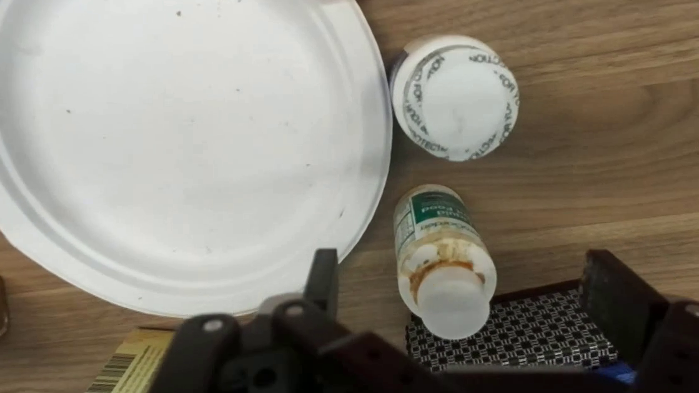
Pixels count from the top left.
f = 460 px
> In this image, is the green-labelled bottle at column 451, row 243 narrower than 3cm?
Options: Yes | No
No
> Need the farther of the white pill bottle at column 460, row 100 and the green-labelled bottle at column 451, row 243 from the camera.
Options: the green-labelled bottle | the white pill bottle
the green-labelled bottle
> Could you tell me how far apart the green-labelled bottle at column 451, row 243 and the white pill bottle at column 460, row 100 really are?
Options: 6cm | 3cm
6cm
